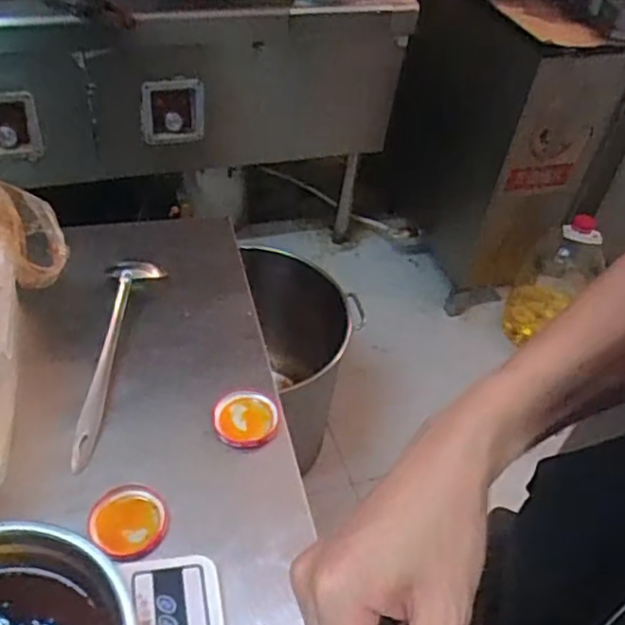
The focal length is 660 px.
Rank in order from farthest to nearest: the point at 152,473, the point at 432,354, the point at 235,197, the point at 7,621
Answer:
1. the point at 235,197
2. the point at 432,354
3. the point at 152,473
4. the point at 7,621

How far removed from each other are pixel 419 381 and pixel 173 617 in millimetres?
1279

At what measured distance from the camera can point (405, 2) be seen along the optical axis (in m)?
1.542

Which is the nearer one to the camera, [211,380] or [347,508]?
[211,380]

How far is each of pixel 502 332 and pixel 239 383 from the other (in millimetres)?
1357

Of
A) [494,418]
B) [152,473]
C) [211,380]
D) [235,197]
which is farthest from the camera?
[235,197]

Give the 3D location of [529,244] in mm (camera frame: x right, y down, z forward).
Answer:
(614, -191, 1875)

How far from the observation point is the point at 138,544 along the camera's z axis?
1.838 ft

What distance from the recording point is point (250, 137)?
1688mm

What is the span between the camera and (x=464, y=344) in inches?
72.89

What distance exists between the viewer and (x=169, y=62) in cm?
139.4

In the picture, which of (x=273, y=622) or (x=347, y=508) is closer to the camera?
(x=273, y=622)

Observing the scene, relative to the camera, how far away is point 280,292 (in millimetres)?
1565

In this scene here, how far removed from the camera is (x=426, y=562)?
272 mm

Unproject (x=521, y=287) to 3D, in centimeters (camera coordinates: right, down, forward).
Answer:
(59.0, -7.1, 187.6)

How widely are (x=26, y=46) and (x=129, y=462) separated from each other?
3.317 feet

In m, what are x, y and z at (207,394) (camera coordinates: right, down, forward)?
(-0.108, 0.085, 0.686)

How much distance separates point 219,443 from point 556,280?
1444mm

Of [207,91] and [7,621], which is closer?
[7,621]

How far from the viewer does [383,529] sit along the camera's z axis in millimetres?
273

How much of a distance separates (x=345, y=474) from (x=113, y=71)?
100.0cm

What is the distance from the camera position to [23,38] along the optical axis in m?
1.262

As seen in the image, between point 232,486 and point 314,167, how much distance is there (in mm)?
1657
